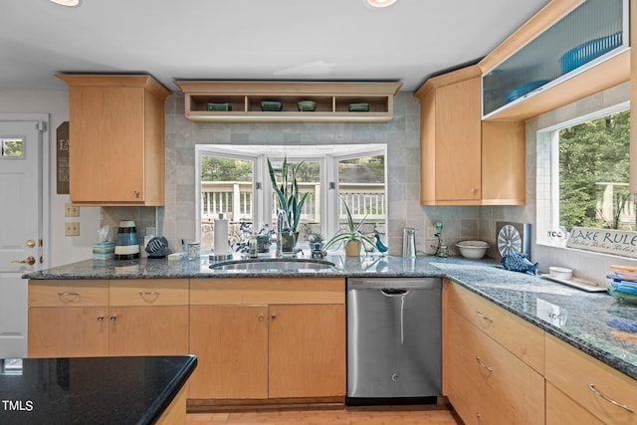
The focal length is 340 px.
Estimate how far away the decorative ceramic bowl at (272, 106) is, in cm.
266.2
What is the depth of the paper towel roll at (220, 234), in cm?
268.4
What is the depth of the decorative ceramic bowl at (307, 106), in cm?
265.8
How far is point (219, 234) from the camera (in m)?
2.68
